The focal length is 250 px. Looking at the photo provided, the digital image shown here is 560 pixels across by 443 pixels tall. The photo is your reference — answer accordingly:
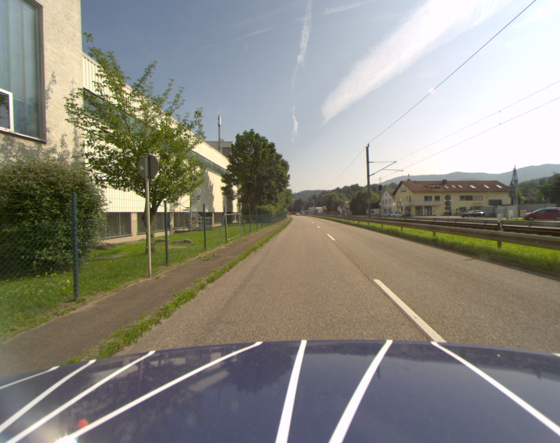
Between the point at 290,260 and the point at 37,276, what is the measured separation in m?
6.48

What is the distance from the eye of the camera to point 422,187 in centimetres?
6282

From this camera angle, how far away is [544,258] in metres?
6.57

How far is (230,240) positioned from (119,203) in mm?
7503

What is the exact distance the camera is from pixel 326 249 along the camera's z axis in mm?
11170

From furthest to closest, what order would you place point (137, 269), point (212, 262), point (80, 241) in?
point (212, 262)
point (137, 269)
point (80, 241)

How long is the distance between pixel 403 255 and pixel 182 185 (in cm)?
825

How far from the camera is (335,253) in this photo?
10007 millimetres

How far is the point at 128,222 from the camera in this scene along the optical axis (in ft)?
57.6

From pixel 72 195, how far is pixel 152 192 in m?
2.68

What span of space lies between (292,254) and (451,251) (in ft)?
19.5

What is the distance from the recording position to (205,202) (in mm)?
30108

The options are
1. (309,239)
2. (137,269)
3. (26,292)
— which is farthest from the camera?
(309,239)

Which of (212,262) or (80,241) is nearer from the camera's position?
(80,241)

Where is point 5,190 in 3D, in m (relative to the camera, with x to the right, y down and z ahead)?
(-5.79, -0.66, 6.02)

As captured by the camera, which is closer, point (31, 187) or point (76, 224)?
point (31, 187)

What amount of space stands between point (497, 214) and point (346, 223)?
3700 centimetres

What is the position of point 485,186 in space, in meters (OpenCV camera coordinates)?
(55.74, -9.34, 62.73)

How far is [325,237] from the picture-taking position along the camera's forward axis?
1595cm

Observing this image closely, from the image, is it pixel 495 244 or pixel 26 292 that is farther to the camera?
pixel 495 244

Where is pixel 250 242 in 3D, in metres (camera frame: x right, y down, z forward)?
(-1.49, 1.13, 13.88)

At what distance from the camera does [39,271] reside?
20.9 feet

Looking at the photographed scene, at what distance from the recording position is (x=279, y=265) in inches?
323
